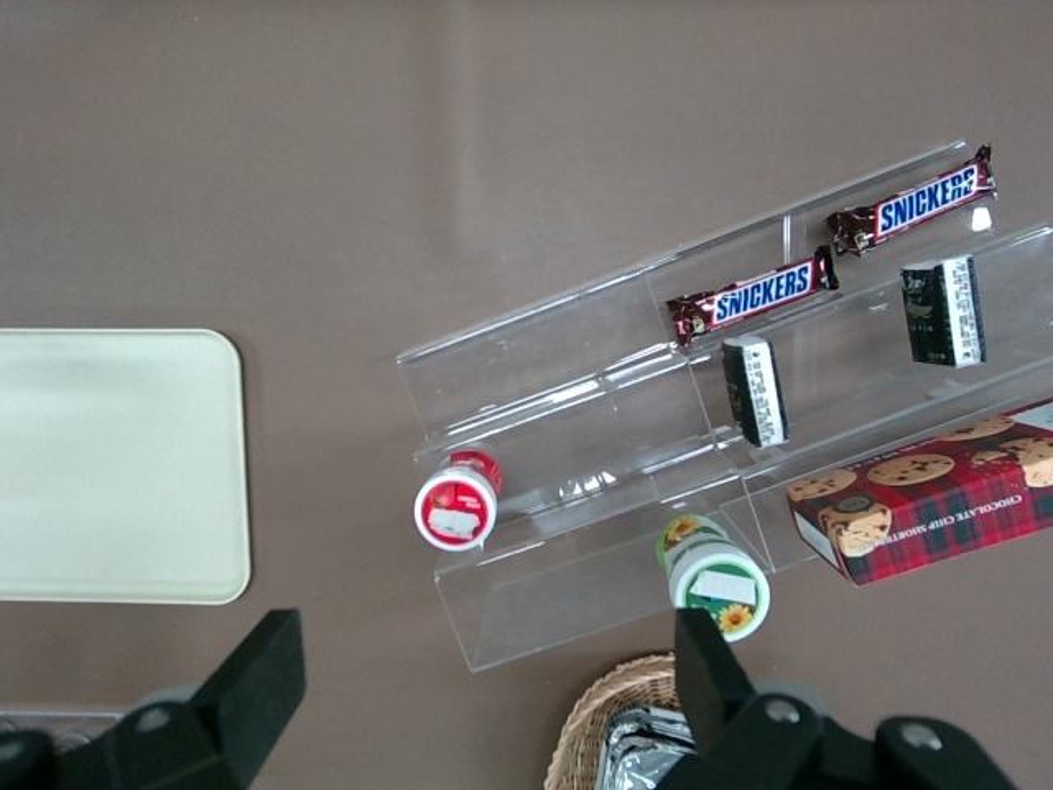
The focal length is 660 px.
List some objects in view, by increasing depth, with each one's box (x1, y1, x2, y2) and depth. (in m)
1. chocolate bar: [900, 257, 986, 367], 0.421 m
2. white red-label bottle: [415, 449, 502, 551], 0.422 m
3. chocolate bar: [722, 336, 788, 448], 0.434 m
4. chocolate bar: [666, 245, 839, 347], 0.480 m
5. silver foil packet: [596, 706, 696, 790], 0.530 m
6. wicker basket: [543, 653, 680, 790], 0.563 m
7. clear plastic organizer: [398, 142, 1053, 670], 0.571 m

